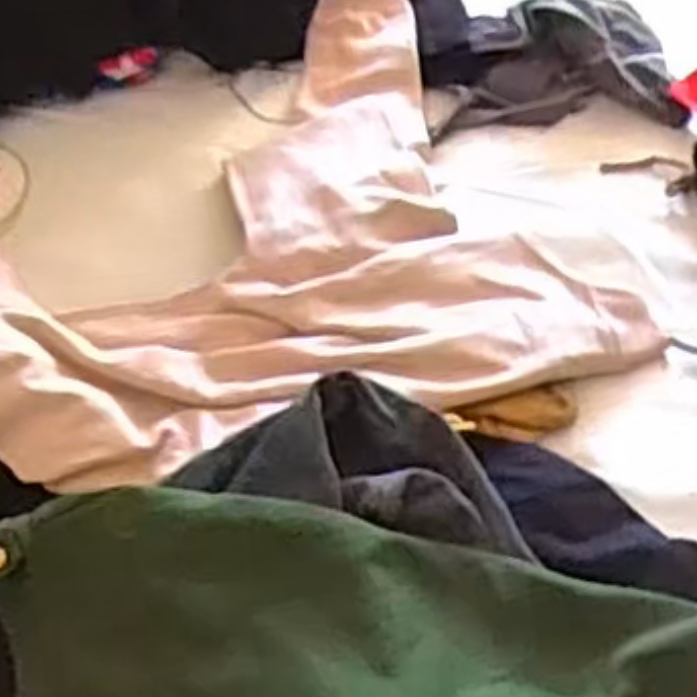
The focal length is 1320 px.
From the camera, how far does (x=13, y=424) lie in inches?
37.48

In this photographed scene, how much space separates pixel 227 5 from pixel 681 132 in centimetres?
44.3

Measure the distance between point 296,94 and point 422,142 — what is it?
0.158m

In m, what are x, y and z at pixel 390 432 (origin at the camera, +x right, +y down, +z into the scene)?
(0.028, 0.056, 0.874)

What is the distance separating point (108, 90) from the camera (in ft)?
4.207

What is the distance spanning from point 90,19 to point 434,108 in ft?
1.138

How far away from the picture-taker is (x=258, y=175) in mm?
1129

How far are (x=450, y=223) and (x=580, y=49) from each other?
0.835ft

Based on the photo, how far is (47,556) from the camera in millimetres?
854

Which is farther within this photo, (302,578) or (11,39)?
(11,39)

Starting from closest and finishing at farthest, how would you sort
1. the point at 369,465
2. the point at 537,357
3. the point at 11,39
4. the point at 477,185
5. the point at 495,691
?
the point at 495,691, the point at 369,465, the point at 537,357, the point at 477,185, the point at 11,39

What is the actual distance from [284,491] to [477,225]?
0.367 m

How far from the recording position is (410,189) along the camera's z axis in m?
1.096

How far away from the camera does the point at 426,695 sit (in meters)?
0.768

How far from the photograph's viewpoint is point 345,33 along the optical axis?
129.4cm

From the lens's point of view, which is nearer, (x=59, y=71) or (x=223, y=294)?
(x=223, y=294)

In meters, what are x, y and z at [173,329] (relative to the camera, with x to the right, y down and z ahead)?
(-0.139, -0.015, 1.045)

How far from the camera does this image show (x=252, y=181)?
1.128 m

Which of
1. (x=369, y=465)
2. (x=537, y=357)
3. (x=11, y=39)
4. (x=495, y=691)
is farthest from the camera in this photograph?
(x=11, y=39)

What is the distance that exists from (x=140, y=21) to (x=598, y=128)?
17.83 inches

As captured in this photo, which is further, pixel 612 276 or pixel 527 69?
pixel 527 69

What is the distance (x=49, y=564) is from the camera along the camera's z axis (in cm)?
85.2

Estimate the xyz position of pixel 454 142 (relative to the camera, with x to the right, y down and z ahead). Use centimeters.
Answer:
(9.5, -18.3, 117.7)
